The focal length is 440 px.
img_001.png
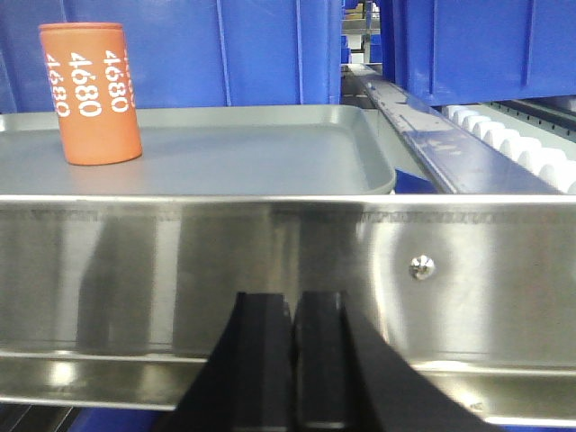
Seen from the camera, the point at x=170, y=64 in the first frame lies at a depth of 40.1 cm.
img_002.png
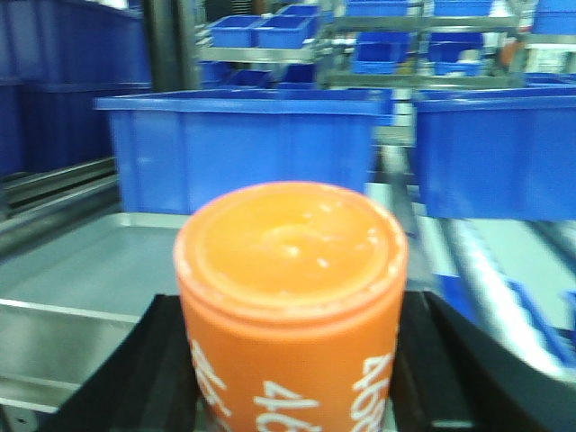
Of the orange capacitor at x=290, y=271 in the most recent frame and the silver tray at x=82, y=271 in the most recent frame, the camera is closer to the orange capacitor.
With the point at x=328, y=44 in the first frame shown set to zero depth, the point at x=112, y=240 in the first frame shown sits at -22.0 cm.
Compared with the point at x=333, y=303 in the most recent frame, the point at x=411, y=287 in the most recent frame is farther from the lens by 31.6 cm.
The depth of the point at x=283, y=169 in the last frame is 54.7 cm.
